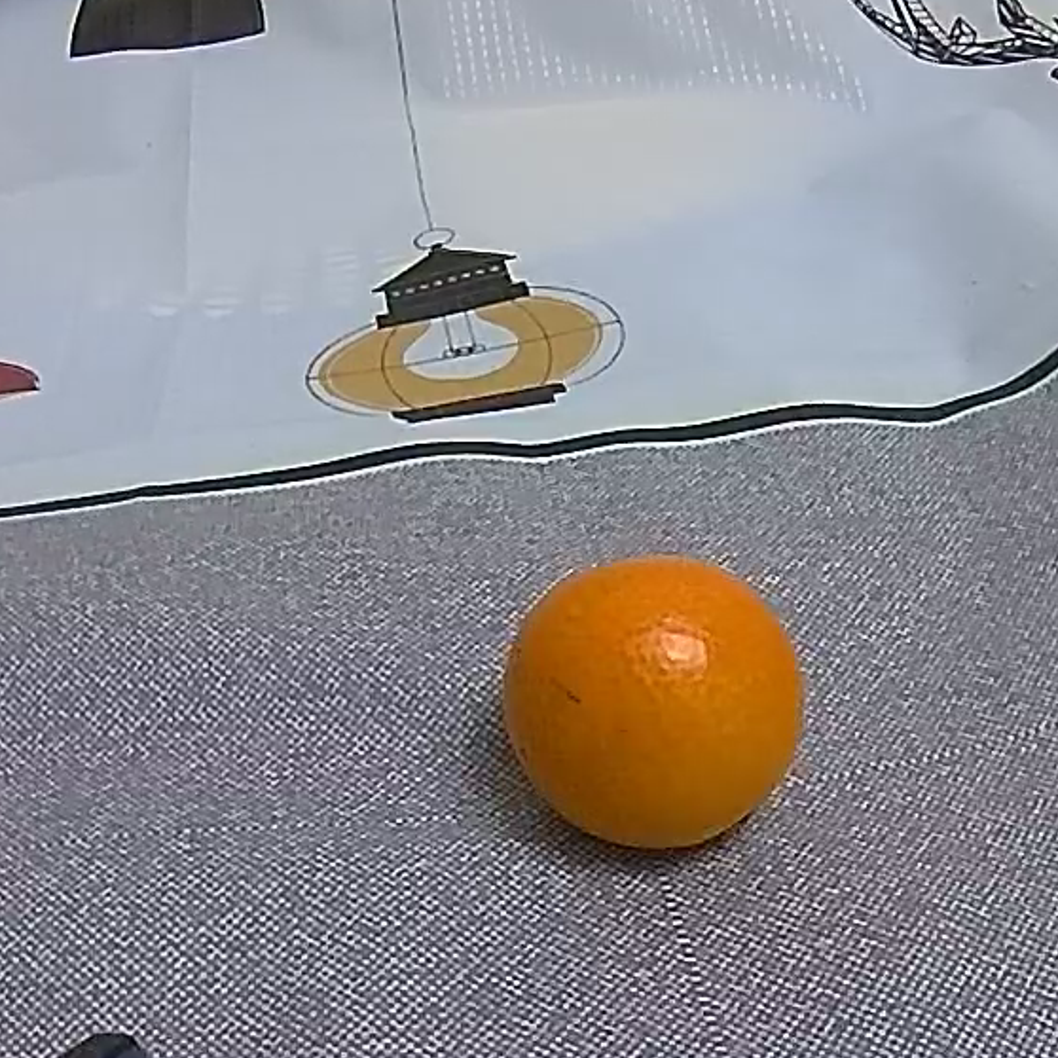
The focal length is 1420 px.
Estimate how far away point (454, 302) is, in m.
0.311
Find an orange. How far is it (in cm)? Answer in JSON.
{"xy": [653, 702], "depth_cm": 17.4}
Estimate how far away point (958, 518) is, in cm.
24.1
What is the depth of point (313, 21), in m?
0.368
